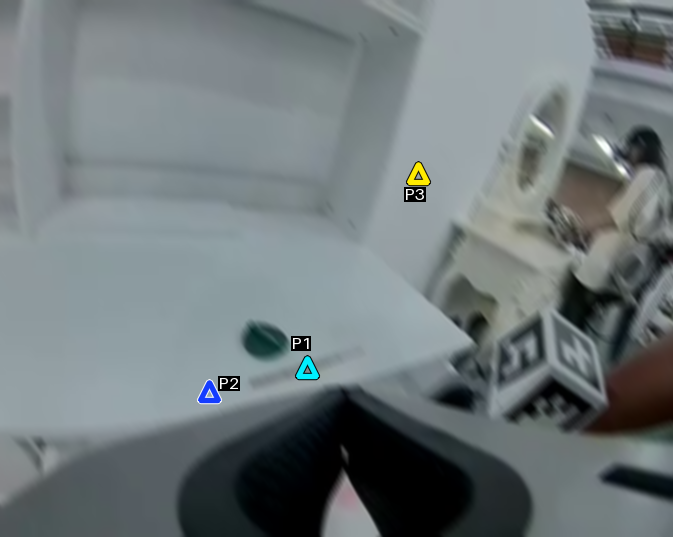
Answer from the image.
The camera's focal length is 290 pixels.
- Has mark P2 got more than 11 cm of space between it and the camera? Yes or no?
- Yes
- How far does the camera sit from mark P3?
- 101.3 cm
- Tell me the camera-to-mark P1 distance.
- 33.1 cm
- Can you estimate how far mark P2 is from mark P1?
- 11.2 cm
